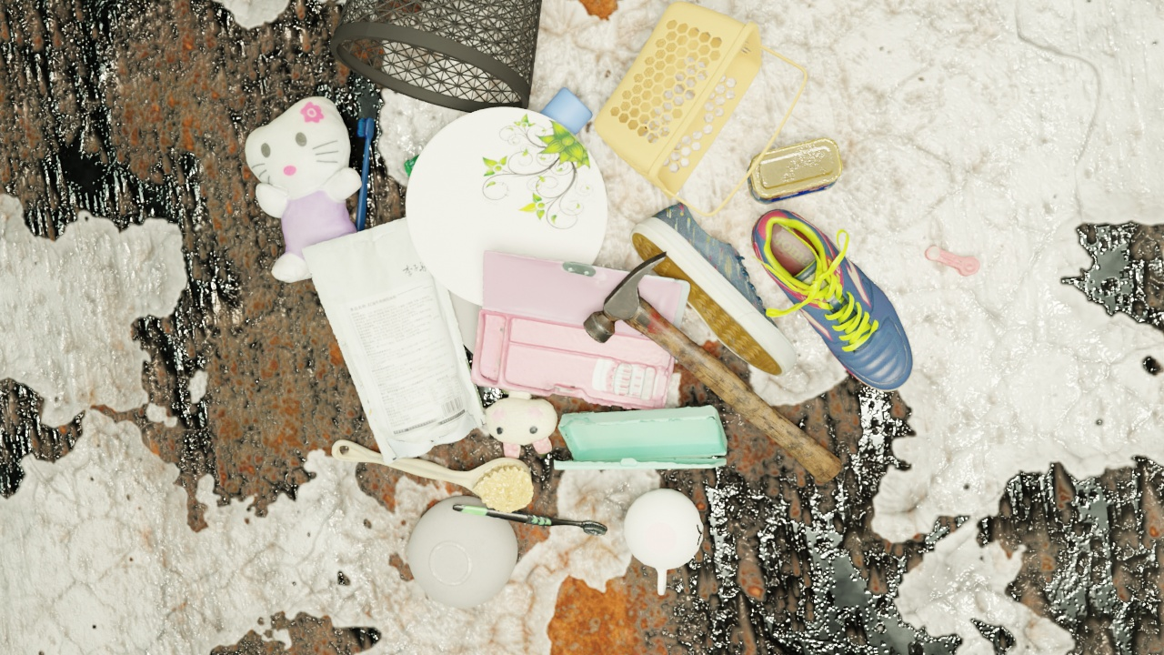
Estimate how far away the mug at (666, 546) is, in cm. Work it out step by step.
Edges: (639, 496), (685, 563)
True size across the line of sight ~ 9.4 cm
Size in pixels = sqrt((685 - 639)**2 + (563 - 496)**2) = 81 px
Focal length ~ 830 px
Distance from the camera = focal length * true size / size in pixels = 830 * 9.4 / 81 = 96.3 cm
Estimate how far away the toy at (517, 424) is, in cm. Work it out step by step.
Edges: (485, 423), (557, 423)
True size across the line of sight ~ 8.7 cm
Size in pixels = 557 - 485 = 72 px
Distance from the camera = focal length * true size / size in pixels = 830 * 8.7 / 72 = 100.3 cm
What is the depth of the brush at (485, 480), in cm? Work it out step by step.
Edges: (332, 455), (531, 476)
True size across the line of sight ~ 24.5 cm
Size in pixels = sqrt((531 - 332)**2 + (476 - 455)**2) = 200 px
Distance from the camera = focal length * true size / size in pixels = 830 * 24.5 / 200 = 101.7 cm
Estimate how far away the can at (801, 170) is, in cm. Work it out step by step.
Edges: (749, 182), (841, 160)
True size across the line of sight ~ 10.5 cm
Size in pixels = sqrt((841 - 749)**2 + (182 - 160)**2) = 95 px
Distance from the camera = focal length * true size / size in pixels = 830 * 10.5 / 95 = 91.7 cm
